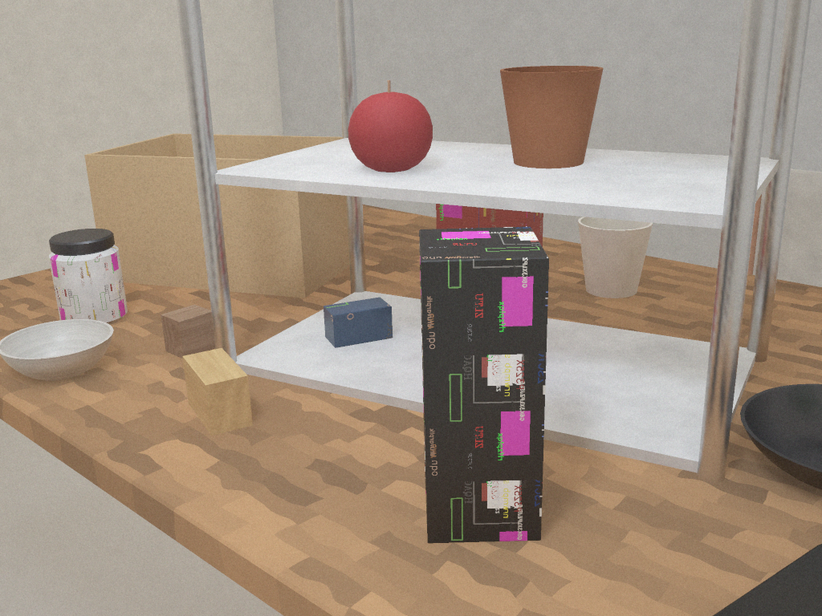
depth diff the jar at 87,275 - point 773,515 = 360 mm
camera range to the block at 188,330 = 859 mm
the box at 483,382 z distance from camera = 513 mm
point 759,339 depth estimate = 810 mm
